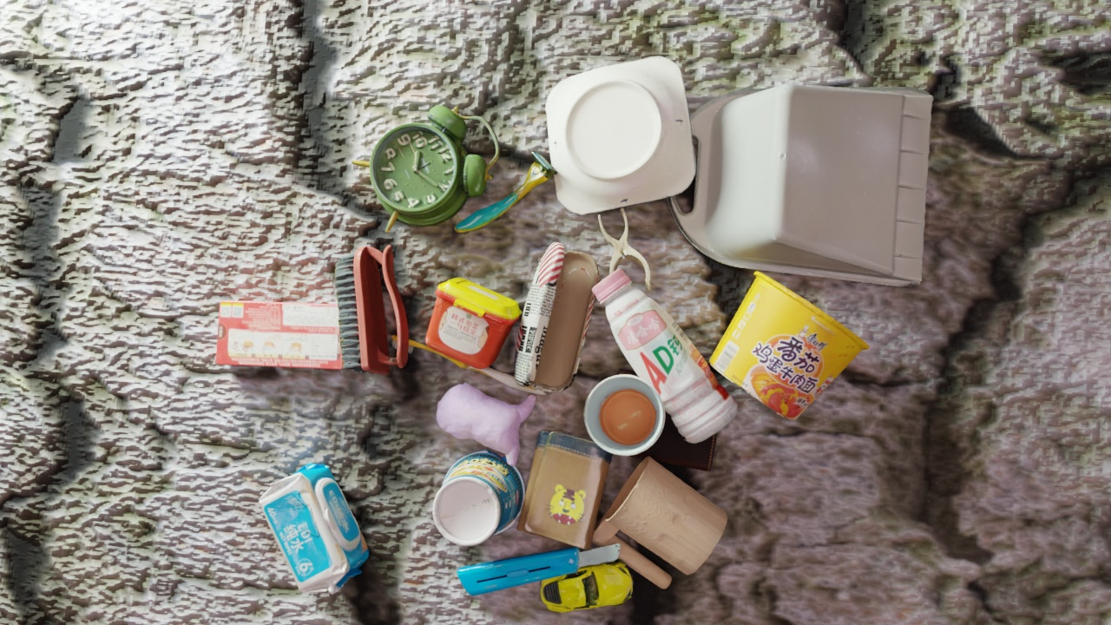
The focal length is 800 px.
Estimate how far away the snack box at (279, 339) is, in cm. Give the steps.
Edge pixels: (217, 332), (340, 338)
Actual span parallel to the image plane ≈ 14.3 cm
Span in the image = √((340 − 217)² + (338 − 332)²) = 123 px
Distance = focal length × actual span ÷ span in the image = 800 × 14.3 ÷ 123 = 93.0 cm
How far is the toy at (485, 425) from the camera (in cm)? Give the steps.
Edge pixels: (437, 404), (519, 429)
Actual span parallel to the image plane ≈ 9.6 cm
Span in the image = √((519 − 437)² + (429 − 404)²) = 86 px
Distance = focal length × actual span ÷ span in the image = 800 × 9.6 ÷ 86 = 89.3 cm
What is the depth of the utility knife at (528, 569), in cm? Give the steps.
Edge pixels: (461, 582), (619, 552)
Actual span parallel to the image plane ≈ 17.7 cm
Span in the image = √((619 − 461)² + (582 − 552)²) = 161 px
Distance = focal length × actual span ÷ span in the image = 800 × 17.7 ÷ 161 = 88.0 cm
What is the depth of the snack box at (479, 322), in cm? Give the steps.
Edge pixels: (437, 286), (516, 322)
Actual span parallel to the image plane ≈ 9.6 cm
Span in the image = √((516 − 437)² + (322 − 286)²) = 87 px
Distance = focal length × actual span ÷ span in the image = 800 × 9.6 ÷ 87 = 88.3 cm
